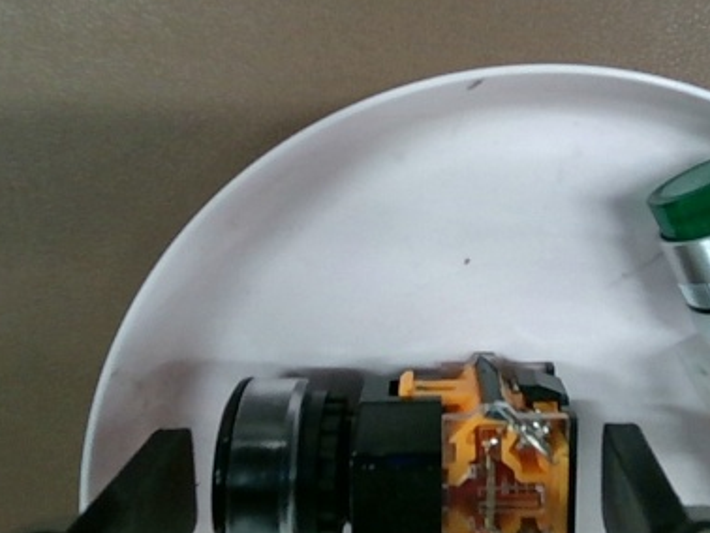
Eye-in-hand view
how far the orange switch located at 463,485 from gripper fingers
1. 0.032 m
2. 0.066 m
1
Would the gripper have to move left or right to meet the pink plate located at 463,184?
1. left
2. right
2
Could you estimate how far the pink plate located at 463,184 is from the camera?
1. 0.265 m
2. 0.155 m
2
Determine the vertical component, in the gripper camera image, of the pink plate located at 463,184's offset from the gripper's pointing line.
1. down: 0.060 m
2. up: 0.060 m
2
